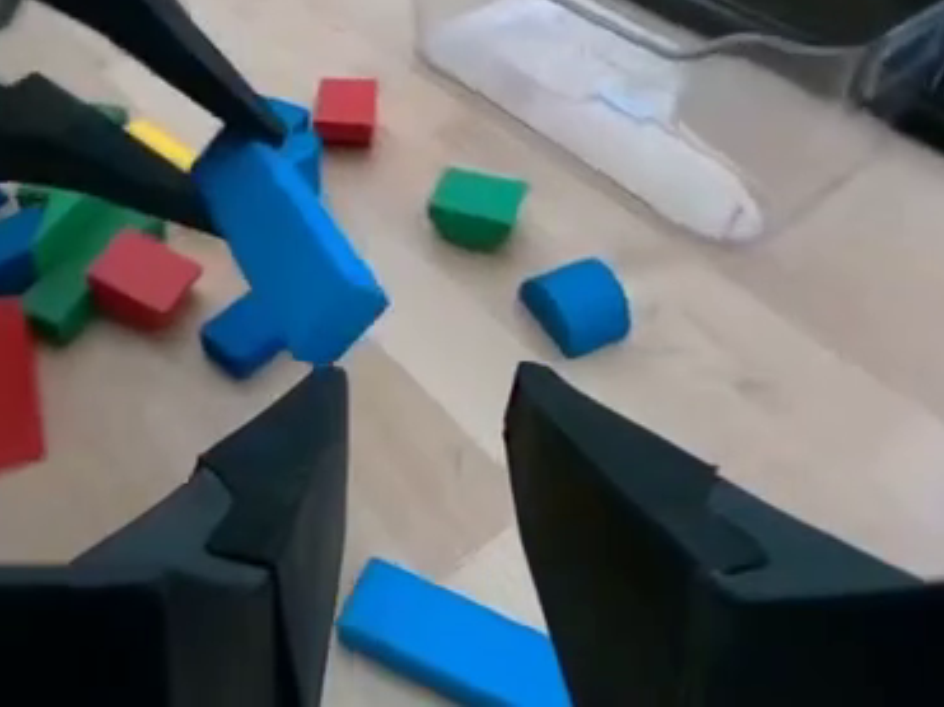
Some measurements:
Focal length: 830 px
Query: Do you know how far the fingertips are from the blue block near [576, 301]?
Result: approximately 8.9 inches
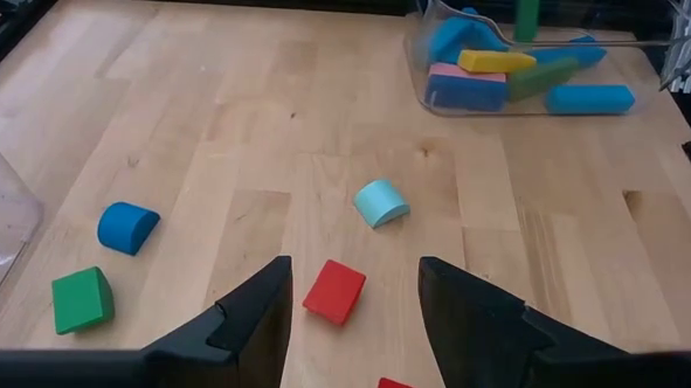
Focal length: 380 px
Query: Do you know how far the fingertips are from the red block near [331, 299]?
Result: approximately 5.6 inches
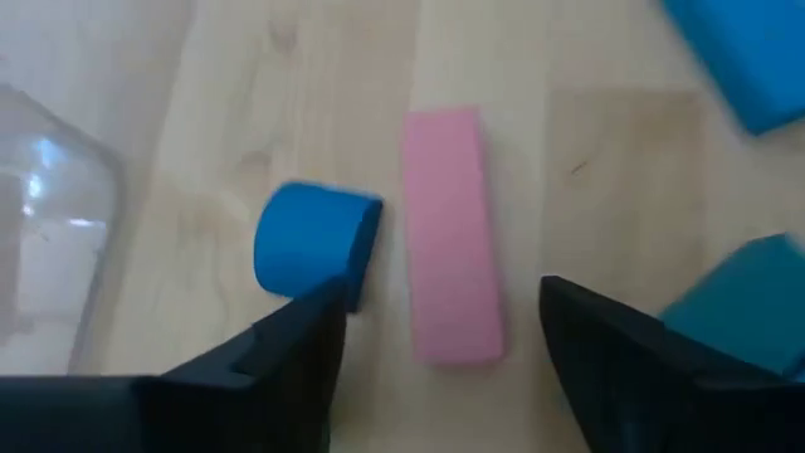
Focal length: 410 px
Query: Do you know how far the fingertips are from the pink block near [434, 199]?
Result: approximately 1.2 inches
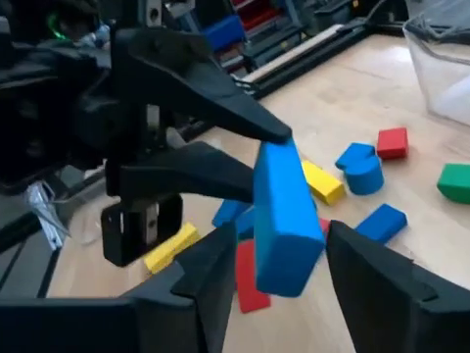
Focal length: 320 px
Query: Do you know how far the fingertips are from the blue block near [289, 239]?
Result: approximately 0.9 inches
